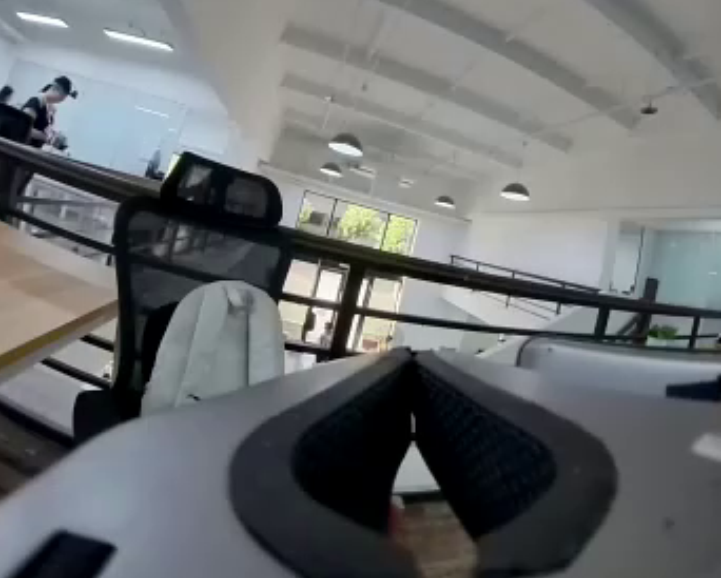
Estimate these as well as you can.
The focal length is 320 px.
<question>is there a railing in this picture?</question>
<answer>yes, a dark one</answer>
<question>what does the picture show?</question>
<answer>it shows a white, high-ceilinged office-like space seen at a tilt over a pale surface with dark gripper fingers in front, plus a mesh office chair, railings, windows and a person in a cap off to the upper left.</answer>
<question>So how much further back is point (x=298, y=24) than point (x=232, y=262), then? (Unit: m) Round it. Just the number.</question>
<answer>2.5</answer>
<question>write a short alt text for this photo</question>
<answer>a tilted view of a bright indoor space with a black mesh chair, dark railings and hanging lamps.</answer>
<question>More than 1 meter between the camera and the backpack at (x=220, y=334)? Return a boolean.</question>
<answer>false</answer>
